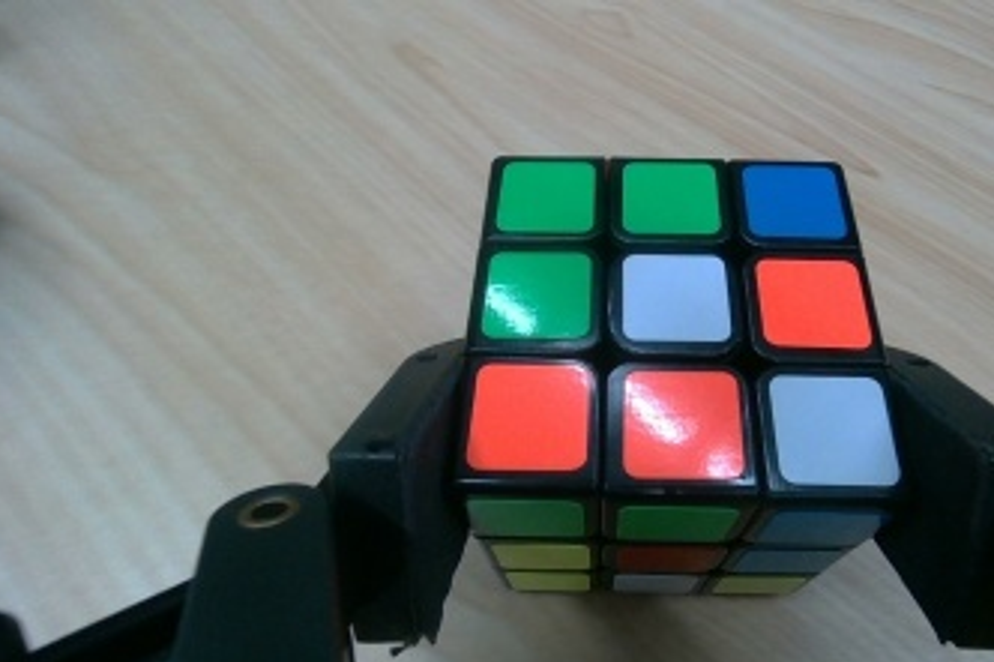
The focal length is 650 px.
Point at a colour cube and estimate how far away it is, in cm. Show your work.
Position in the image: (681, 456)
Edges: (467, 372), (883, 380)
Size in the image = sqrt((883 - 467)**2 + (380 - 372)**2) = 416 px
Actual size ~ 5.2 cm
Depth = focal length * actual size / size in the image = 650 * 5.2 / 416 = 8.1 cm
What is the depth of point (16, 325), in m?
0.15
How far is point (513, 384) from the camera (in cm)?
8.0
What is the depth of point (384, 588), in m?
0.07
